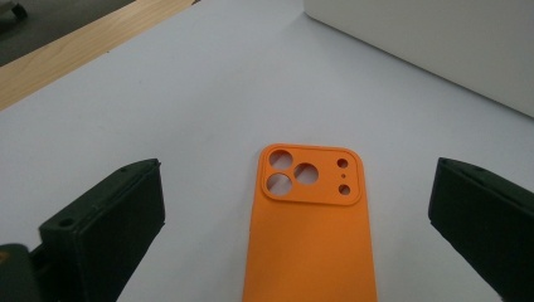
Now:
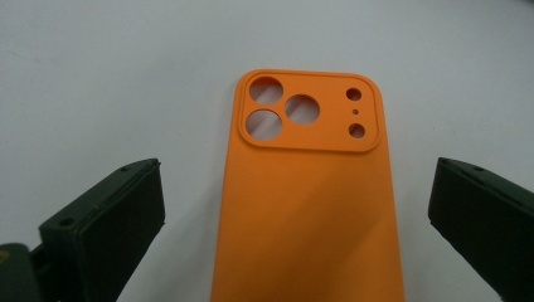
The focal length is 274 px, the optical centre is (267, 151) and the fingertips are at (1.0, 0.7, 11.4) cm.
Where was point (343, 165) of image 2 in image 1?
[335, 214]
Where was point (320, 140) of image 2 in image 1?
[318, 196]
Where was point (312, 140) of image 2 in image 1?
[313, 196]
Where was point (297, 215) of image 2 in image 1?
[302, 250]
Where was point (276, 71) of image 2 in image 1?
[288, 145]
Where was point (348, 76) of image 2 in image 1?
[338, 150]
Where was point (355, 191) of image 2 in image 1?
[343, 233]
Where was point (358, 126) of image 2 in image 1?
[345, 186]
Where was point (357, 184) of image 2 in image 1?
[344, 228]
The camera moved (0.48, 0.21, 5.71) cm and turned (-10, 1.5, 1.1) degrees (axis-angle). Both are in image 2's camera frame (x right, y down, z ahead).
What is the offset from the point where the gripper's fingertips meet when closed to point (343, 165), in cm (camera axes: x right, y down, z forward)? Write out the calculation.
Match in image 1: (335, 214)
Lens distortion: small
With the camera's turn undone = (335, 214) rotated by (10, -1.5, -1.1) degrees = (327, 164)
Shift in x = 327 − 343 = -16 px
Pixels from centre = 327 − 267 = 60 px
Depth = (focal length × move right − pixels from centre × move ahead) ÷ shift = (274 × 0.48 − 60 × 5.71) ÷ (-16) = (131.52 − 342.6) ÷ (-16) = -211.08 ÷ (-16) = 13.2 cm
Right of the camera = (x − centre x) × depth ÷ focal length = (343 − 267) × 13.2 ÷ 274 = 3.7 cm
Down from the camera = (y − centre y) × depth ÷ focal length = (165 − 151) × 13.2 ÷ 274 = 0.7 cm
From the fingertips = (right, down, depth) − fingertips = (3.7, 0.7, 13.2) − (1.0, 0.7, 11.4) = (2.7, 0.0, 1.8) cm
Would the fingertips close on that exact spot? no
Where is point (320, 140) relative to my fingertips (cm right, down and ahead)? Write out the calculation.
Match in image 1: (318, 196)
Lens distortion: small, but the parallax is too slight for a reliable depth
Depth by eye ≈ 12.7 cm
Right of the camera = (x − centre x) × depth ÷ focal length = (320 − 267) × 12.7 ÷ 274 = 2.5 cm
Down from the camera = (y − centre y) × depth ÷ focal length = (140 − 151) × 12.7 ÷ 274 = -0.5 cm
From the fingertips = (right, down, depth) − fingertips = (2.5, -0.5, 12.7) − (1.0, 0.7, 11.4) = (1.5, -1.2, 1.3) cm
Would the fingertips close on that exact spot? no
